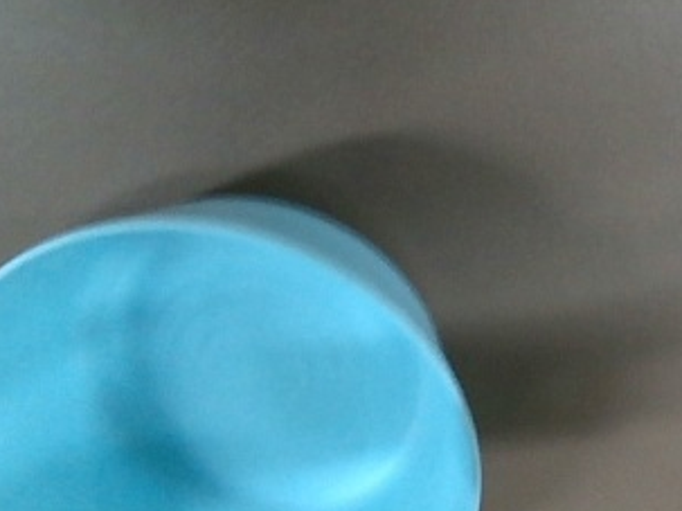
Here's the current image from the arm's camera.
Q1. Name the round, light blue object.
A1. a bowl or cup

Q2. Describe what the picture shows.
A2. A blurry close-up shows an empty light blue bowl or cup, partly cut off at the lower left, on a plain grey-brown surface with soft shadows beside it.

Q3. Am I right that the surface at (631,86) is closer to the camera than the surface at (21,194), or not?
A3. Yes.

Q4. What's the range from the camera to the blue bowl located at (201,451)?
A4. Roughly 0.248m.

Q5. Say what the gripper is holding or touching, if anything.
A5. nothing visible; no gripper in view

